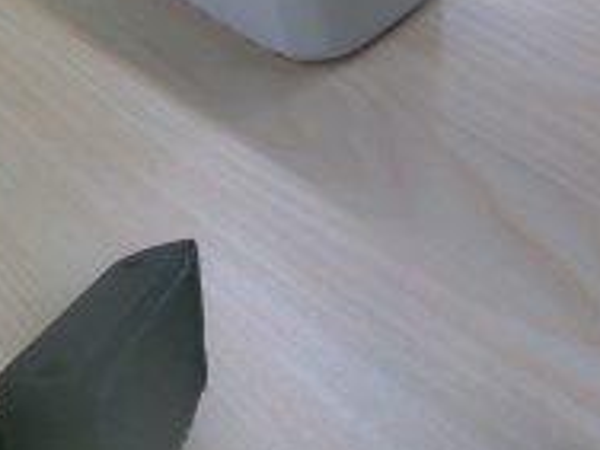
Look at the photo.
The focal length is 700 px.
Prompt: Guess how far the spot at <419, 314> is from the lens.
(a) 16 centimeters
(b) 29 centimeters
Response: a

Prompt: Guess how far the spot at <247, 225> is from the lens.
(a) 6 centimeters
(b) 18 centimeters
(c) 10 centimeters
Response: b

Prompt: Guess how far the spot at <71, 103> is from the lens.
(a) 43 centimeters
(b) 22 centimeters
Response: b

